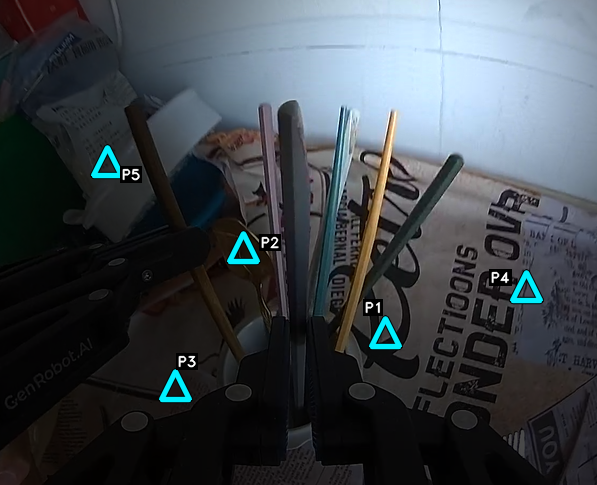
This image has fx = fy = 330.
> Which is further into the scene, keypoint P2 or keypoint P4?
Keypoint P4
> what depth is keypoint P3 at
29.3 cm
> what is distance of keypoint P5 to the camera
27.5 cm
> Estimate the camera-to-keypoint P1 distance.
28.0 cm
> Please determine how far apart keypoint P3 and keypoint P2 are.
19.5 cm
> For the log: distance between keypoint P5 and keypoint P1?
30.7 cm
